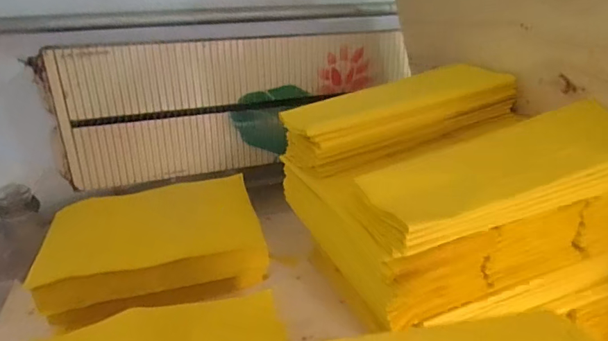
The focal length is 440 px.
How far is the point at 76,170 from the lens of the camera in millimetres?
929

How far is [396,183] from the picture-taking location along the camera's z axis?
529 millimetres

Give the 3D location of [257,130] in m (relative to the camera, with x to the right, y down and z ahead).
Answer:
(-0.112, -0.095, 1.048)

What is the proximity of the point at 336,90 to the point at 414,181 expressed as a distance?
1.954 ft

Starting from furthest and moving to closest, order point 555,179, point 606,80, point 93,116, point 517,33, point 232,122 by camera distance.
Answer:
point 232,122, point 93,116, point 517,33, point 606,80, point 555,179

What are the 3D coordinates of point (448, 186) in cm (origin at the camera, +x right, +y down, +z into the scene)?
(16.8, 1.9, 51.5)

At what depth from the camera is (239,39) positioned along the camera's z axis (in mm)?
975

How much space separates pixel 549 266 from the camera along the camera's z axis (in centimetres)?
56.2

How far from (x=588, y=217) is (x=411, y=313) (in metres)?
0.26

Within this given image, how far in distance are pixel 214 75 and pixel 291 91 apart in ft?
0.60

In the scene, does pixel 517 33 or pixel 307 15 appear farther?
pixel 307 15

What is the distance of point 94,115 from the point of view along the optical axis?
0.92 metres

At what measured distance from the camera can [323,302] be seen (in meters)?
0.78

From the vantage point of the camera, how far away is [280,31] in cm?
101.4

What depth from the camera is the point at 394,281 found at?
0.47 meters

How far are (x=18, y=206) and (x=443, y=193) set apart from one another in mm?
764

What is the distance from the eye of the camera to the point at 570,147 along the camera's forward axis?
1.649 feet

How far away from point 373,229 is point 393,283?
0.06 meters

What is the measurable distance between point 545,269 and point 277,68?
0.69 meters

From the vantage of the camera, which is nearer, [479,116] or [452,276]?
[452,276]

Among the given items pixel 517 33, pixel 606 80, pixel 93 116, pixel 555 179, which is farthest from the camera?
pixel 93 116

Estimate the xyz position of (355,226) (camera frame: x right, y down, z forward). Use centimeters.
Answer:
(6.3, 6.8, 53.5)

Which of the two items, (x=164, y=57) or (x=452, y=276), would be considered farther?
(x=164, y=57)
